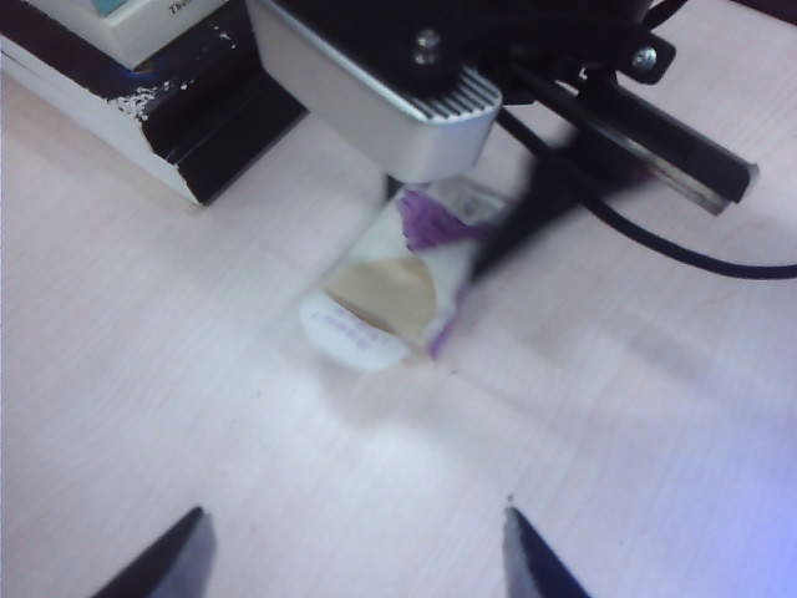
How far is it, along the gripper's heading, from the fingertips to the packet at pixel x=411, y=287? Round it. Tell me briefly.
Still 0.14 m.
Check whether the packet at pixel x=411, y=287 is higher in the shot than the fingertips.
Yes.
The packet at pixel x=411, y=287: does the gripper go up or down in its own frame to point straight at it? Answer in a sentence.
You'd move down.
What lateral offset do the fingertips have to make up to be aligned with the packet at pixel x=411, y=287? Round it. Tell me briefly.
Maybe 0.01 m to the right.
